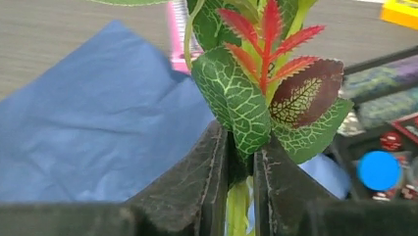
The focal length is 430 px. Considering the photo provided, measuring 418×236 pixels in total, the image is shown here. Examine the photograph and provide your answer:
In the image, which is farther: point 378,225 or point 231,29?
point 231,29

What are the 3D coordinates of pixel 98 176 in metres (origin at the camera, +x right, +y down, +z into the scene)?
(-0.160, 0.085, 0.650)

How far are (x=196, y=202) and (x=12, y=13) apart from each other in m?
0.924

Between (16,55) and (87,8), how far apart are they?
0.522 ft

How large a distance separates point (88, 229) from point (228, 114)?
8.7 cm

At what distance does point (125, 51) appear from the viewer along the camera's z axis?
77.2 cm

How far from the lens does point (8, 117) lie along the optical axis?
73.8 centimetres

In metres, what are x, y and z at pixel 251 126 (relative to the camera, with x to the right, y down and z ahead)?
(0.012, 0.002, 0.119)

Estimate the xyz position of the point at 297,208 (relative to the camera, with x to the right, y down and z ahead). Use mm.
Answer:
(16, 16, 76)

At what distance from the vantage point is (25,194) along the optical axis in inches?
25.88

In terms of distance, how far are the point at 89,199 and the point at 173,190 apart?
0.580 m

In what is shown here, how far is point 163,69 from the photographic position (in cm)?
72.1

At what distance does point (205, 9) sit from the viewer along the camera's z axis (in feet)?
0.393

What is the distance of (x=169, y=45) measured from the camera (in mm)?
762

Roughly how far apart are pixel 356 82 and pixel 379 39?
154 mm

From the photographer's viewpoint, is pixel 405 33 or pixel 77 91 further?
pixel 77 91

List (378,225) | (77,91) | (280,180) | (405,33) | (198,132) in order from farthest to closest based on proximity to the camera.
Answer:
(77,91), (405,33), (198,132), (280,180), (378,225)

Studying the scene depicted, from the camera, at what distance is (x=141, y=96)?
713 mm

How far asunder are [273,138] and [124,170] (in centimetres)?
54.4

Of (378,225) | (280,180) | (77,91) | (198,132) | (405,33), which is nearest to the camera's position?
(378,225)

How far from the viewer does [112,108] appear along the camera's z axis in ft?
2.338

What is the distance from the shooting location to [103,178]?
647 millimetres

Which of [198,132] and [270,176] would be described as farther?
[198,132]
